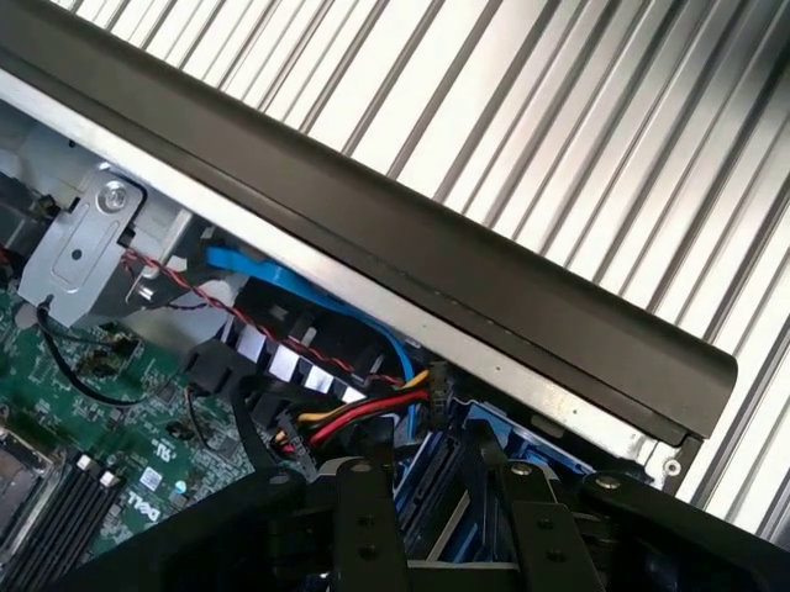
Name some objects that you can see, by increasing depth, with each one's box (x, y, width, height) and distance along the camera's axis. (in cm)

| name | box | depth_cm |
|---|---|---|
| silver metal bracket | [19, 171, 125, 156] | 26.7 |
| green motherboard | [0, 292, 251, 267] | 33.0 |
| black cable | [37, 306, 111, 102] | 34.7 |

